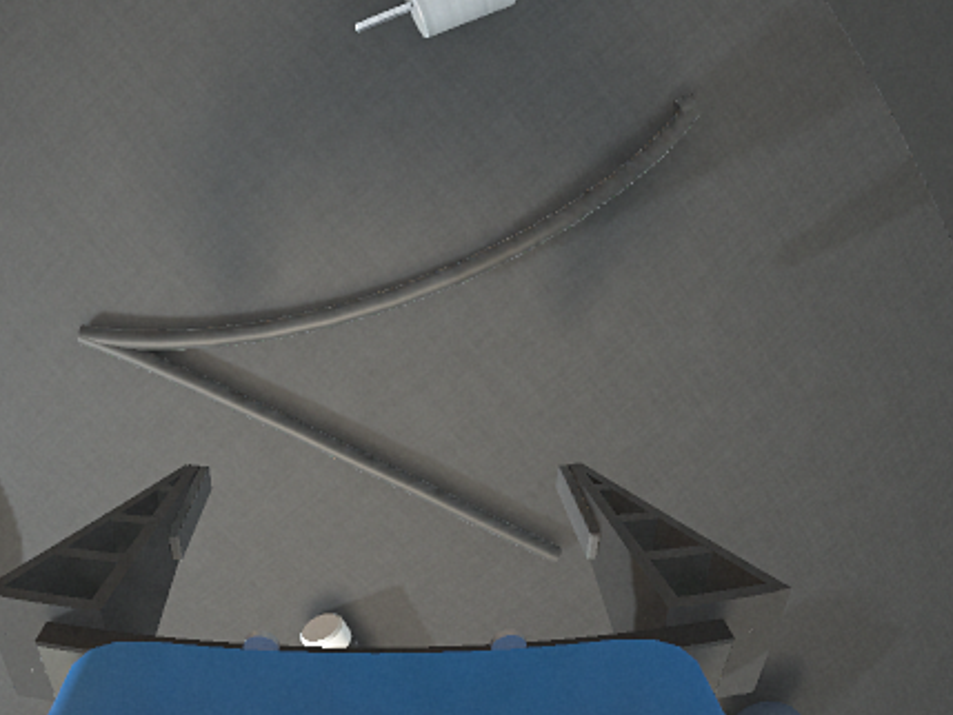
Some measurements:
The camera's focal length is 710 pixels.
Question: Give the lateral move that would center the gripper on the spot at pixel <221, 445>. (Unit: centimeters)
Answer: Estimate: 4.9 centimeters to the left.

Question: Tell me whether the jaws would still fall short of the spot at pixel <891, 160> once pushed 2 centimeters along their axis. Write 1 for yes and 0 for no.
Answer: 1

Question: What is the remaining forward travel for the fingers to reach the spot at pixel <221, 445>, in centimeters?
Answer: The spot at pixel <221, 445>: 4.6 centimeters.

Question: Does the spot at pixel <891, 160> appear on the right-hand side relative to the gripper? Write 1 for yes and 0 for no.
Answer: 1

